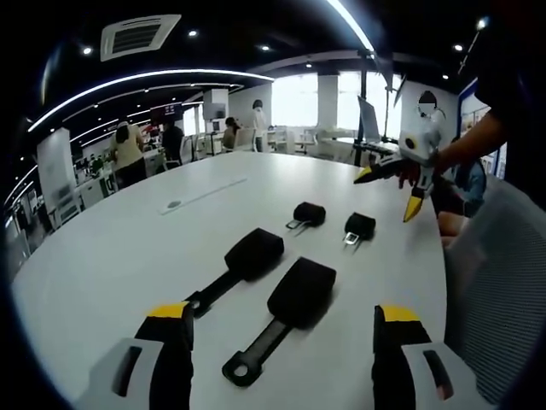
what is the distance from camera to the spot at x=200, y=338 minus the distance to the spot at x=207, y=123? Looks like -3.199 metres.
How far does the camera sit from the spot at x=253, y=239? I'd estimate 0.246 metres.
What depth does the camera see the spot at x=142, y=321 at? About 0.146 metres from the camera.
